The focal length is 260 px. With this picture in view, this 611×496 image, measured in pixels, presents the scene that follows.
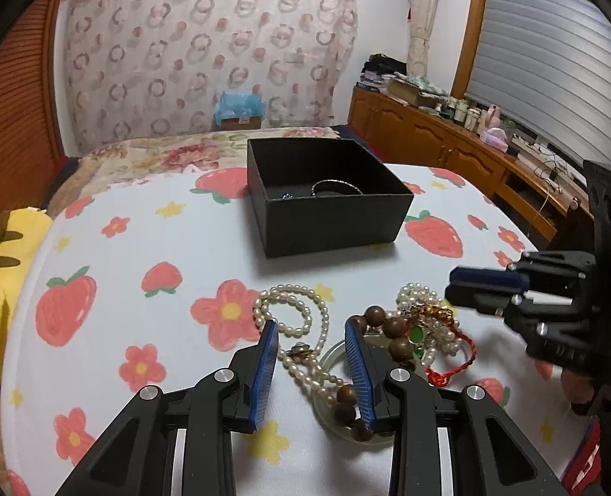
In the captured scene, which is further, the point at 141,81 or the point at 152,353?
the point at 141,81

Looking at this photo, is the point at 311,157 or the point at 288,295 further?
the point at 311,157

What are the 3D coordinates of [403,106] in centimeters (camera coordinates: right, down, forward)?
(66.6, -99.1, 147.3)

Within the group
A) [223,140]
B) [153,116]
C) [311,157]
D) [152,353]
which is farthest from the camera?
[153,116]

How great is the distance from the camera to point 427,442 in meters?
0.044

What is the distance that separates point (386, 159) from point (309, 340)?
1.898m

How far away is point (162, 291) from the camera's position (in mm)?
171

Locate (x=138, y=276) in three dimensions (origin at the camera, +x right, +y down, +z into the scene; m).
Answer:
(-0.138, 0.021, 0.177)

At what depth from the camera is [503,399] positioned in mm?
127

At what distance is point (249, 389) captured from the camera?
72 millimetres

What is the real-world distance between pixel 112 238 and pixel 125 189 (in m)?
0.100

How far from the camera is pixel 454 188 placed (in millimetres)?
375

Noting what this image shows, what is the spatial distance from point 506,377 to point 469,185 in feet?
1.235

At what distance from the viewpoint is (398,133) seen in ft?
5.275

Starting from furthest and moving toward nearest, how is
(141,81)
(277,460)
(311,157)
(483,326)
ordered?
(141,81) > (311,157) > (483,326) > (277,460)

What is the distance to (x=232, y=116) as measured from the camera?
1665 mm

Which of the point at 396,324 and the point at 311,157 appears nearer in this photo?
the point at 396,324

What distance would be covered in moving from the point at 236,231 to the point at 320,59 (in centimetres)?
208.2

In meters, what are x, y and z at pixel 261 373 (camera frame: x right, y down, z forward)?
(-0.016, 0.044, 0.082)

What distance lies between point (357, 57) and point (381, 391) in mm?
2426

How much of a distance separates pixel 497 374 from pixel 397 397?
0.157 meters

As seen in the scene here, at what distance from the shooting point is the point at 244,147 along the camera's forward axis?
3.576ft

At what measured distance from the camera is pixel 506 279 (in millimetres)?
130
